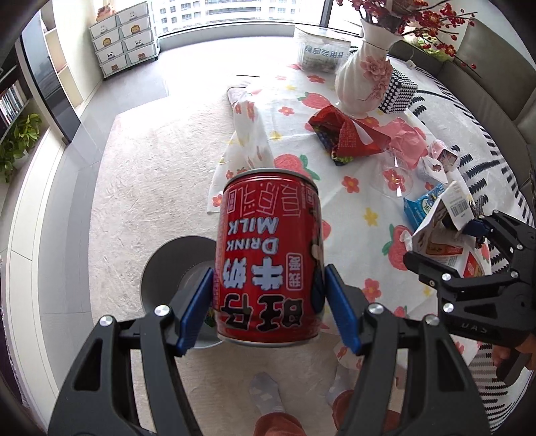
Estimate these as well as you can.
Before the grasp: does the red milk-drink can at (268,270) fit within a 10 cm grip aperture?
Yes
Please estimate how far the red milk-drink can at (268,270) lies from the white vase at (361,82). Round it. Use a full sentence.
The Euclidean distance from the red milk-drink can at (268,270) to the white vase at (361,82) measures 42 cm.
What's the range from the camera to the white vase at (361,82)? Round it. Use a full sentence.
Measured from the camera, the white vase at (361,82) is 32 cm away.
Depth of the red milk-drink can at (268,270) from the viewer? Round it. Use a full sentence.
Seen from the camera, the red milk-drink can at (268,270) lies at a depth of 9 cm.
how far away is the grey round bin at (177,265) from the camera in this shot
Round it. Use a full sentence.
The camera is separated from the grey round bin at (177,265) by 48 cm.
